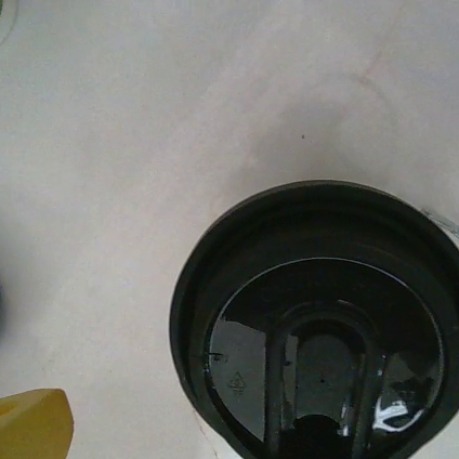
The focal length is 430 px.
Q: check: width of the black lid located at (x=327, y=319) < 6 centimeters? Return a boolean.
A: false
